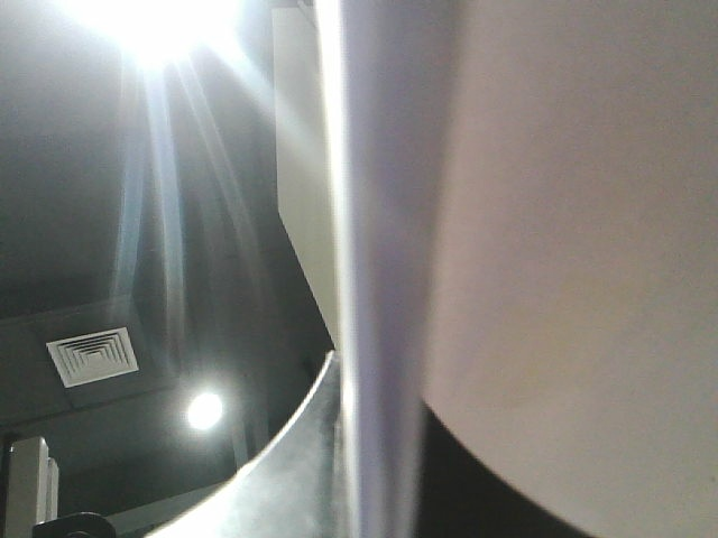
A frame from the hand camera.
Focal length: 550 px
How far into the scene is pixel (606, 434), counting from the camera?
~294mm
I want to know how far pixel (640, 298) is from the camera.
~258mm
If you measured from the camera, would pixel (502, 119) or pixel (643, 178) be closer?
pixel (643, 178)
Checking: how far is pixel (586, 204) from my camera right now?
~276mm
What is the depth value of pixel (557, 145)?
~281mm
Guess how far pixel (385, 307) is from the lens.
~253mm
